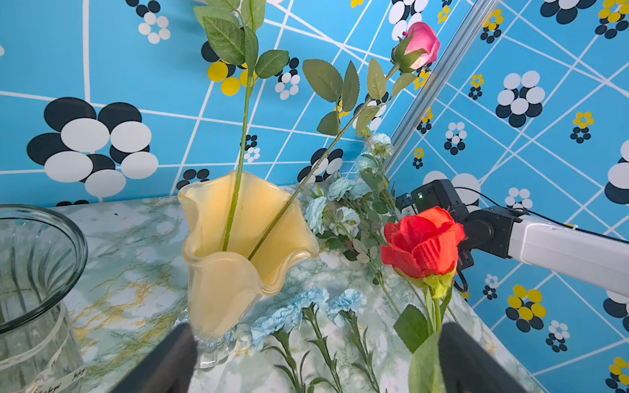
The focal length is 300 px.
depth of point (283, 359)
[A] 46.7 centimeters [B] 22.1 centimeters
A

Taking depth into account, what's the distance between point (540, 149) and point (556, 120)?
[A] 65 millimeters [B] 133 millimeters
A

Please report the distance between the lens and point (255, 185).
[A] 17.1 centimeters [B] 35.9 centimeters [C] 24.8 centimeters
B

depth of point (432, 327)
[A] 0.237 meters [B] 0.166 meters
A

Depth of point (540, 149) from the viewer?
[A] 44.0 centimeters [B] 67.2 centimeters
B

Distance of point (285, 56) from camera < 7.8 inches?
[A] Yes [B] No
B

